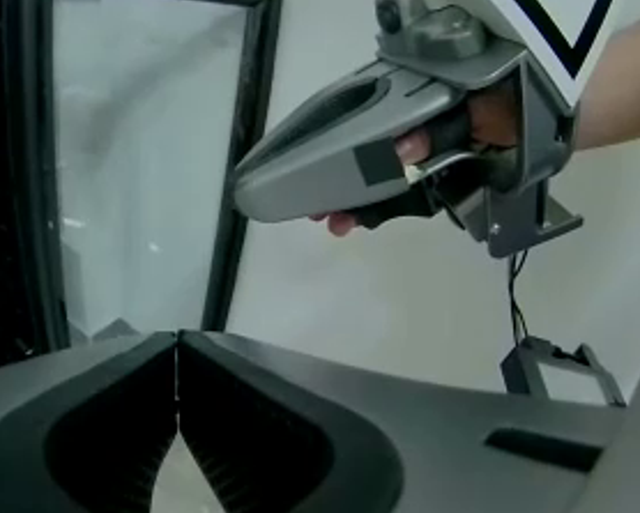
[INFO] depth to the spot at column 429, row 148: 15.9 cm.
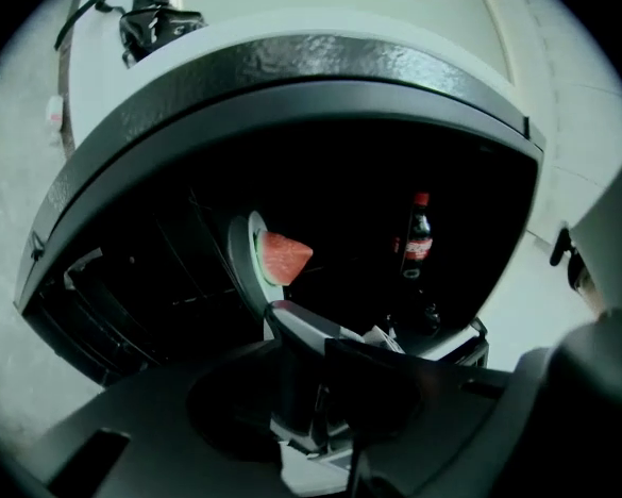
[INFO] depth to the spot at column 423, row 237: 19.4 cm.
